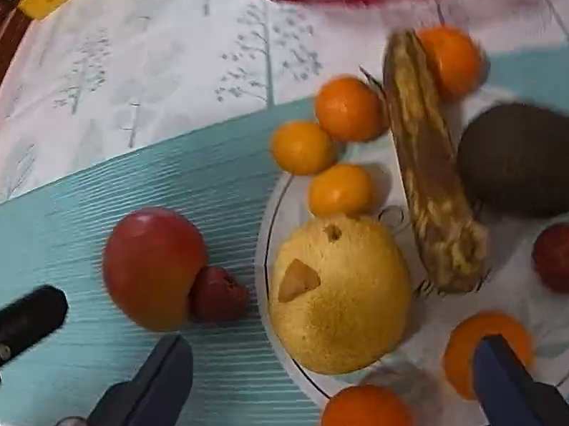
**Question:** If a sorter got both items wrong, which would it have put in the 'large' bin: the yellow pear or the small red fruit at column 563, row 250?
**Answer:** the small red fruit

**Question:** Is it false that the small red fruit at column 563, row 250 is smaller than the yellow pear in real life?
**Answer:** no

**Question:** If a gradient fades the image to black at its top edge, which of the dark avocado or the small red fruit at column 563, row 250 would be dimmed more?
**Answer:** the dark avocado

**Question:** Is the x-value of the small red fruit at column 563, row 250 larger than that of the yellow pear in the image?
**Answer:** yes

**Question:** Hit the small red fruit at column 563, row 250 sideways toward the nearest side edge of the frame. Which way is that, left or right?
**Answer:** right

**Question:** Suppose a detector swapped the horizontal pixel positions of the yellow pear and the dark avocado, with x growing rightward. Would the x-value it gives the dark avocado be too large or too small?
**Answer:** too small

